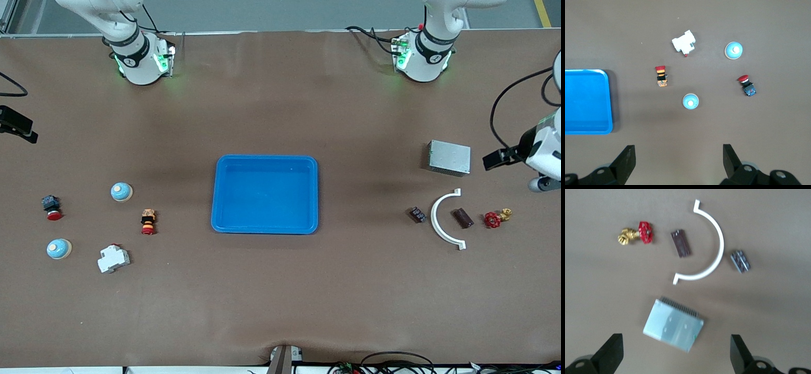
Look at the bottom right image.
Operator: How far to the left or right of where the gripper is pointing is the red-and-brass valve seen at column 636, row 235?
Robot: 0.107 metres to the left
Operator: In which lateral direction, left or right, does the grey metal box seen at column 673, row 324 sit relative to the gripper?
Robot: left
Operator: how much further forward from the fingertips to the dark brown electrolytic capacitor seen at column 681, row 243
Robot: 0.276 metres
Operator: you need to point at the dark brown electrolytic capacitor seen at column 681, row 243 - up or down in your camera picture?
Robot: up
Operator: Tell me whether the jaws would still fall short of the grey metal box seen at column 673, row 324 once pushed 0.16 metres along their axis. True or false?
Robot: true
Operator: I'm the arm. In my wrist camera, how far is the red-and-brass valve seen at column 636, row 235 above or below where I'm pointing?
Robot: 0.130 metres up
